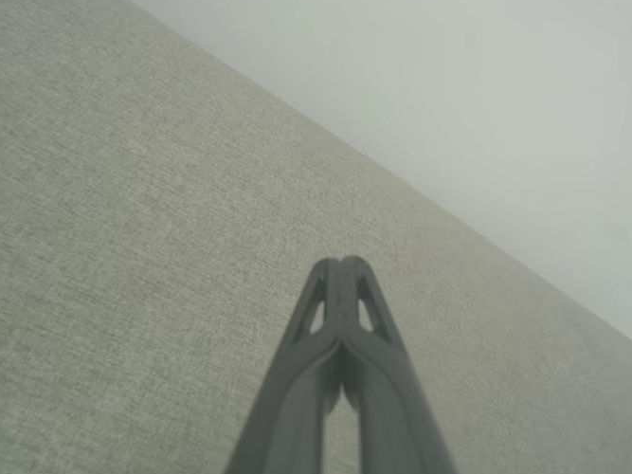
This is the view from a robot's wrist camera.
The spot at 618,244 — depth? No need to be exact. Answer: The depth is 0.69 m.
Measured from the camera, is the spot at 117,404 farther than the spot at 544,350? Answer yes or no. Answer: No
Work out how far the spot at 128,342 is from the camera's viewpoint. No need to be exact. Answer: Roughly 0.19 m.
